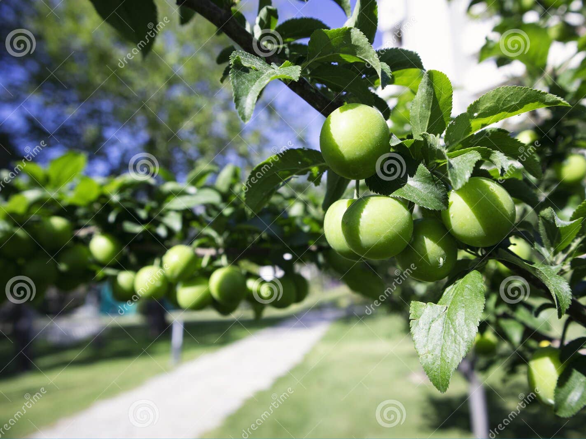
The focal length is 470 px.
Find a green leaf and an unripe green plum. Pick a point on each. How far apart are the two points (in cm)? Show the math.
Green leaf: at (499, 110), depth ~ 22.0 cm
Unripe green plum: at (479, 212), depth ~ 21.5 cm
Difference in the image plane ~ 5.0 cm
Depth difference = 22.0 - 21.5 = 0.5 cm
Distance = sqrt(difference in the image plane**2 + depth difference**2) = sqrt(5.0**2 + 0.5**2) = 5.0 cm
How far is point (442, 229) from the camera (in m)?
0.225
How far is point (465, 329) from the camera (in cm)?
20.6
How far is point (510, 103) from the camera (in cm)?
21.6
